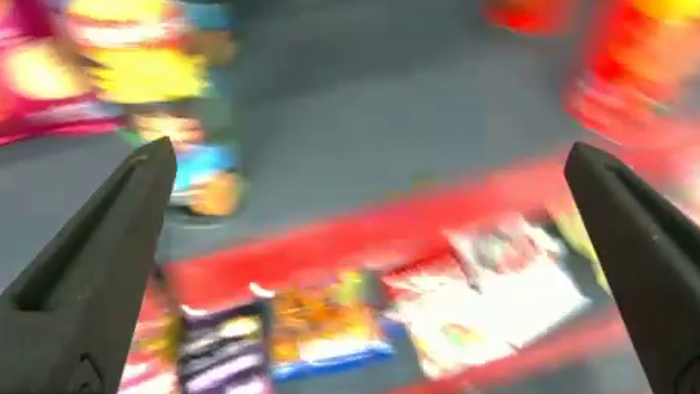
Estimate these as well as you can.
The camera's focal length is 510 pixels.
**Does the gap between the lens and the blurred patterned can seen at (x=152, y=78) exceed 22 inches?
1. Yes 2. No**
2. No

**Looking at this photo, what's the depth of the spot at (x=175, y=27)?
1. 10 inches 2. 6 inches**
1. 10 inches

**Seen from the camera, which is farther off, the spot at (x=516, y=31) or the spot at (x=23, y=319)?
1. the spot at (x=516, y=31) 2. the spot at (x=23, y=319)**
1. the spot at (x=516, y=31)

